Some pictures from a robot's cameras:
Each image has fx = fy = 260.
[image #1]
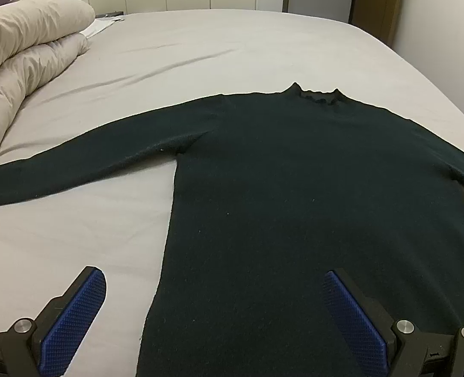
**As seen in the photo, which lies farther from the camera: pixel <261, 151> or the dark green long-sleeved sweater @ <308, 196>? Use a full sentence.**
From the camera's viewpoint, the farther of pixel <261, 151> and the dark green long-sleeved sweater @ <308, 196> is pixel <261, 151>.

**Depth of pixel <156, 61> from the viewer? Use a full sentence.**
The distance from the camera to pixel <156, 61> is 0.754 meters.

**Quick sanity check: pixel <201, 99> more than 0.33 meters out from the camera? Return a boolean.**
true

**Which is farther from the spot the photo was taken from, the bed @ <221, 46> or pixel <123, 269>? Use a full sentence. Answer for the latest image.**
Between the bed @ <221, 46> and pixel <123, 269>, the greater distance from the camera belongs to the bed @ <221, 46>.

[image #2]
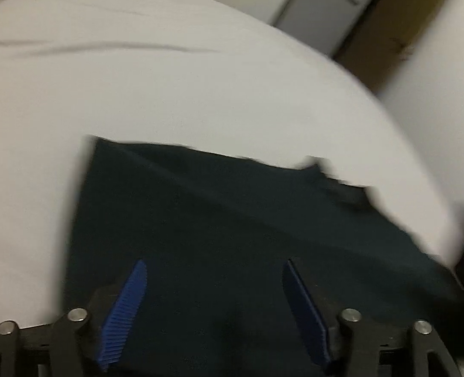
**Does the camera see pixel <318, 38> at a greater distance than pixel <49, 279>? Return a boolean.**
true

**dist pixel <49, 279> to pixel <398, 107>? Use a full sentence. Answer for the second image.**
Measured point to point, pixel <49, 279> and pixel <398, 107> are 2.456 meters apart.

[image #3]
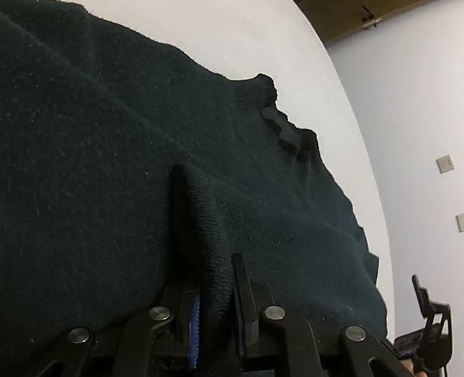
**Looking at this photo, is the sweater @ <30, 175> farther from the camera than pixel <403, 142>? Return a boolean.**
false

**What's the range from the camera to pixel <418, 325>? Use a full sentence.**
Measured from the camera, pixel <418, 325> is 0.980 meters away.

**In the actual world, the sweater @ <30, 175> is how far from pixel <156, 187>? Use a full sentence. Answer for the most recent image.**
Between the sweater @ <30, 175> and pixel <156, 187>, the distance is 0.055 meters.

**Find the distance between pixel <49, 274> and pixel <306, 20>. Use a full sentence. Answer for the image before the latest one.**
The distance from pixel <49, 274> to pixel <306, 20> is 3.682 meters.

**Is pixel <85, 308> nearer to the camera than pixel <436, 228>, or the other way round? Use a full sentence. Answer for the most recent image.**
Looking at pixel <436, 228> and pixel <85, 308>, what sits nearer the lens is pixel <85, 308>.

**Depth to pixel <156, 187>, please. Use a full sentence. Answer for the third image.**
Pixel <156, 187> appears at a camera distance of 0.111 meters.

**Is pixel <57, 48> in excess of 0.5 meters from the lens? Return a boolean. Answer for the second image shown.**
false

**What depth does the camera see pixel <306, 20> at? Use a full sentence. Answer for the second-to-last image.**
Looking through the camera, pixel <306, 20> is about 2.836 meters away.

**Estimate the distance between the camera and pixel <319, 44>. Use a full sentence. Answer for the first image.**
Measured from the camera, pixel <319, 44> is 0.977 meters away.

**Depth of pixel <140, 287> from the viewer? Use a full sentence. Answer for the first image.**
The camera is separated from pixel <140, 287> by 0.292 meters.

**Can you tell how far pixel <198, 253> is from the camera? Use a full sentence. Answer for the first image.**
From the look of it, pixel <198, 253> is 0.306 meters from the camera.

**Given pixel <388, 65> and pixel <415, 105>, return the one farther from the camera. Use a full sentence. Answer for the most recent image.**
For pixel <388, 65> versus pixel <415, 105>, the deeper object is pixel <388, 65>.

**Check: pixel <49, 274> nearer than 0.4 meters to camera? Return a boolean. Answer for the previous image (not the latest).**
true

